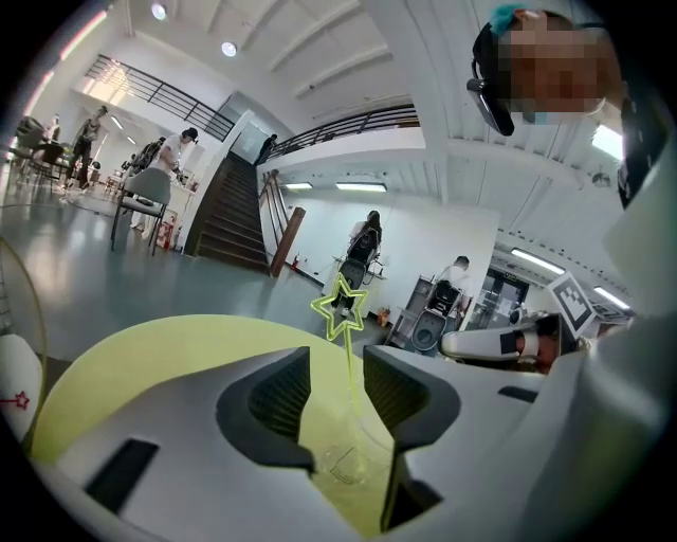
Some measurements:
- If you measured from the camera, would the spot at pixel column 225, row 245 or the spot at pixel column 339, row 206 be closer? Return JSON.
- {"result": "spot at pixel column 225, row 245"}
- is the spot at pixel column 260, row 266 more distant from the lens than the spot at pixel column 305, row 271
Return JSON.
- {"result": false}
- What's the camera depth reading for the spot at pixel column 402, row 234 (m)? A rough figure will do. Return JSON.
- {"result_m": 2.7}
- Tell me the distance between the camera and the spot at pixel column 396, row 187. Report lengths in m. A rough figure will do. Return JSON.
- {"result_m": 2.9}
